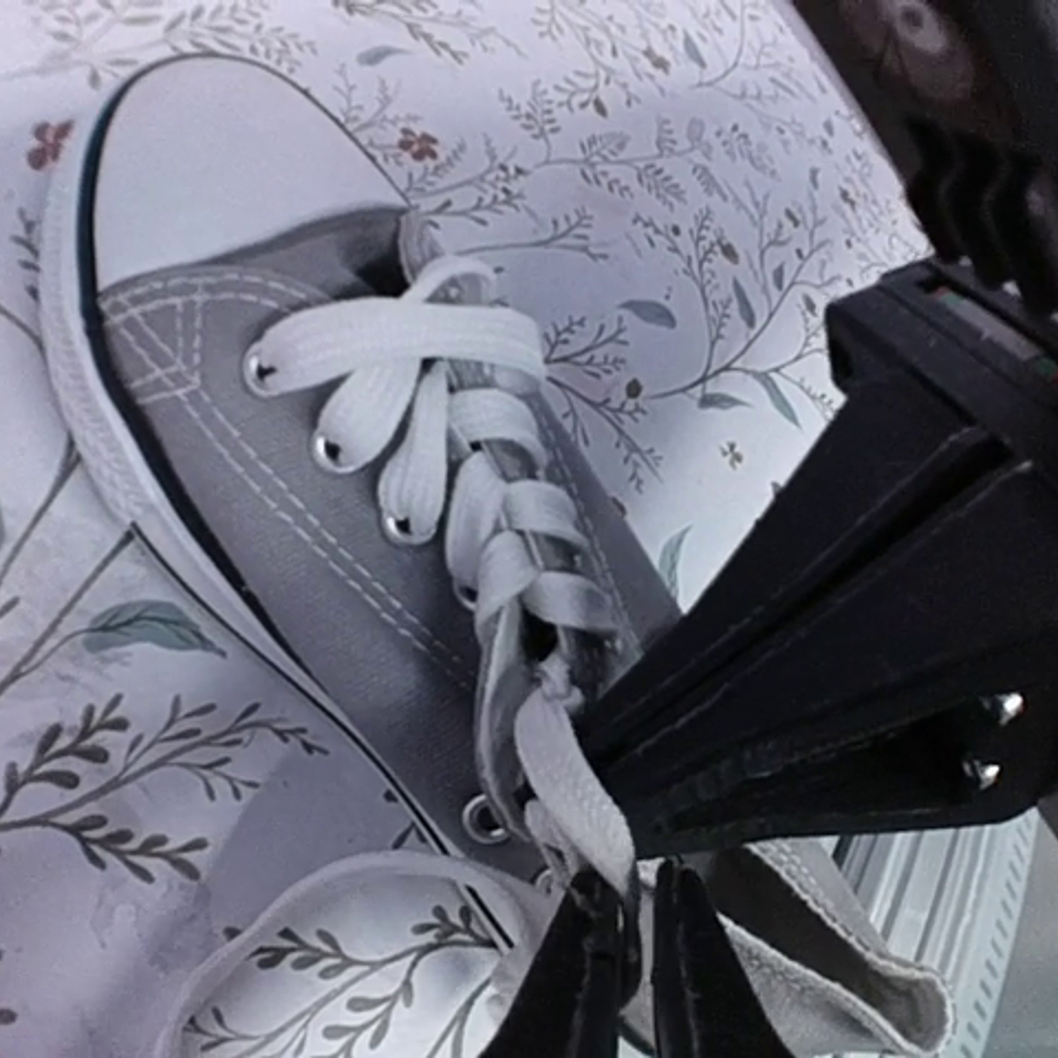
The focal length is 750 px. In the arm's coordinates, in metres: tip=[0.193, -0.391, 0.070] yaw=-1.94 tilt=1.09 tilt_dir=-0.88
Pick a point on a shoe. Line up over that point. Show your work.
Shoe: at (296, 386)
Where the gripper would land: (509, 887)
Gap right in the picture ~ -0.053 m
Gap up in the picture ~ 0.065 m
Picture right, in the arm's axes = (cos(yaw), sin(yaw)) = (cos(-1.94), sin(-1.94)) = (-0.361, -0.933)
Picture up, in the arm's axes = (-sin(yaw), cos(yaw)) = (0.933, -0.361)
Move = gap right * picture right + gap up * picture up = -0.053 * (-0.361, -0.933) + 0.065 * (0.933, -0.361) = (0.080, 0.026) m
Target = tip + move = (0.193, -0.391) + (0.080, 0.026) = (0.273, -0.365) m
Length of the move = sqrt(0.080**2 + 0.026**2) = 0.084 m
Lined up already (within 0.02 m)? 0.084 >= 0.02, so no
